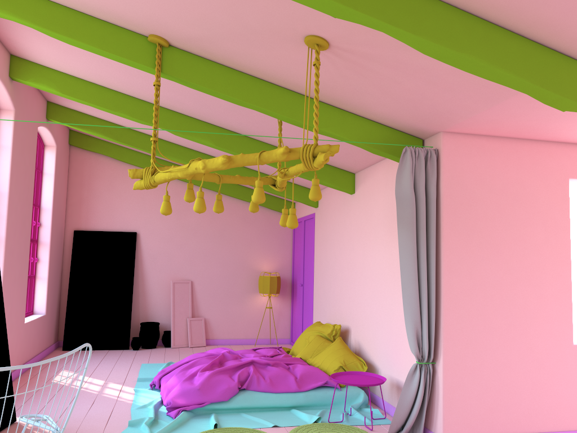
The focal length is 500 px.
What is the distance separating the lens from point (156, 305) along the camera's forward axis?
9.82 metres

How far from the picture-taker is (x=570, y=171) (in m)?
5.03

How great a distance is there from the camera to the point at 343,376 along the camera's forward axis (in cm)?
549

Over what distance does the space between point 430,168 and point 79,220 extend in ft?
23.8

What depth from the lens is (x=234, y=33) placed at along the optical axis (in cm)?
401

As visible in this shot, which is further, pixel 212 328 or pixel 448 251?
pixel 212 328

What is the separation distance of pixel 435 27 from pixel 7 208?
5.64 m

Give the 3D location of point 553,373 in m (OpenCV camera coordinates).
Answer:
(2.55, 1.45, 4.81)

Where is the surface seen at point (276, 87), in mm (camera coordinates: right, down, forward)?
(-110, -1281, 4759)

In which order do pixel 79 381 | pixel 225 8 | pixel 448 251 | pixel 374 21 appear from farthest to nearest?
pixel 79 381 > pixel 448 251 > pixel 225 8 > pixel 374 21

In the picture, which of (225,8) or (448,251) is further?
(448,251)

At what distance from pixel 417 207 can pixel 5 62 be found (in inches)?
200

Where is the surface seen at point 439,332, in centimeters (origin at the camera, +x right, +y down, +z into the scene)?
(140, 102, 464)

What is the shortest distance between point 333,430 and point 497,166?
303 centimetres

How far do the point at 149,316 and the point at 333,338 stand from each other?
173 inches

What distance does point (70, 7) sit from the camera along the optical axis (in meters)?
4.37

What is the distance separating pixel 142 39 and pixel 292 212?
2097mm

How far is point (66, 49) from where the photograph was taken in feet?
17.8

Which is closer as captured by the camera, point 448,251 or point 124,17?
point 124,17

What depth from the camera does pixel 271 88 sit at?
474cm

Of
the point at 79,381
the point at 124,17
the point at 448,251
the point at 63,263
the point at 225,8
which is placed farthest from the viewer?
the point at 63,263

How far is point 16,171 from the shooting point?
6551mm

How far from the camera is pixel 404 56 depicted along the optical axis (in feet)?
11.9
